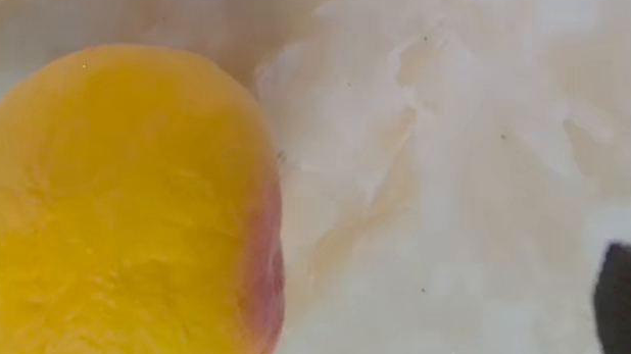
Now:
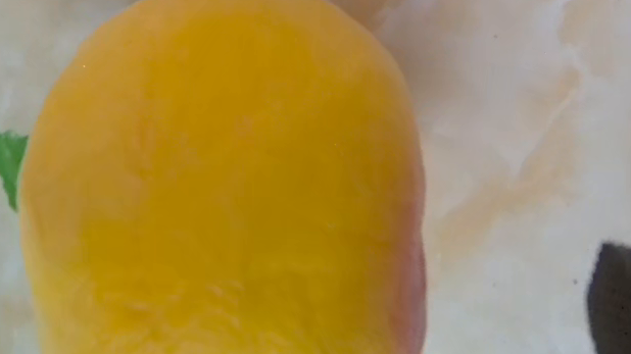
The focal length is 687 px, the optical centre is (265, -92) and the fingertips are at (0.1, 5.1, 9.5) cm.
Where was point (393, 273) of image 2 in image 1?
[243, 265]
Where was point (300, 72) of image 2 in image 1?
[171, 109]
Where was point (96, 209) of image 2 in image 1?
[3, 225]
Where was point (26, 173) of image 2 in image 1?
out of view
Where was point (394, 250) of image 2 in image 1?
[245, 246]
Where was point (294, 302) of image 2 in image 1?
[159, 285]
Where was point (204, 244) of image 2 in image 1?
[92, 244]
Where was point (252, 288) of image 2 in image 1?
[125, 275]
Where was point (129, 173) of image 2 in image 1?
[30, 195]
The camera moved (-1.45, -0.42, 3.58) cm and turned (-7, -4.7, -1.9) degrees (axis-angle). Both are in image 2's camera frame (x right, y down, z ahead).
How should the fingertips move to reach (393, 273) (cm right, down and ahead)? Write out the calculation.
Match in image 1: (243, 265)
Lens distortion: small
Corrected for the turn = (243, 265) rotated by (7, 4.7, 1.9) degrees = (289, 164)
Shift in y = 164 − 273 = -109 px
Pixels from centre = 164 − (-92) = 256 px
Depth = (focal length × move down − pixels from centre × move ahead) / shift = (687 × (-0.42) − 256 × 3.58) / (-109) = (-288.54 − 916.48) / (-109) = -1205.02 / (-109) = 11.1 cm
Right of the camera ≈ 2.1 cm
Down from the camera ≈ 5.5 cm
Offset = (right, down, depth) − fingertips = (2.1, 5.5, 11.1) − (0.1, 5.1, 9.5) = (2.0, 0.4, 1.6) cm
Between the fingers? maybe
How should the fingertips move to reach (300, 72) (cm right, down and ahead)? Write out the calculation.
Match in image 1: (171, 109)
Lens distortion: small
Corrected for the turn = (171, 109) rotated by (7, 4.7, 1.9) degrees = (225, 17)
Shift in x = 225 − 300 = -75 px
Pixels from centre = 225 − 265 = -40 px
Depth = (focal length × move right − pixels from centre × move ahead) / shift = (687 × (-1.45) − (-40) × 3.58) / (-75) = (-996.15 − (-143.2)) / (-75) = -852.95 / (-75) = 11.4 cm
Right of the camera ≈ 0.6 cm
Down from the camera ≈ 2.5 cm
Offset = (right, down, depth) − fingertips = (0.6, 2.5, 11.4) − (0.1, 5.1, 9.5) = (0.5, -2.6, 1.9) cm
Between the fingers? no
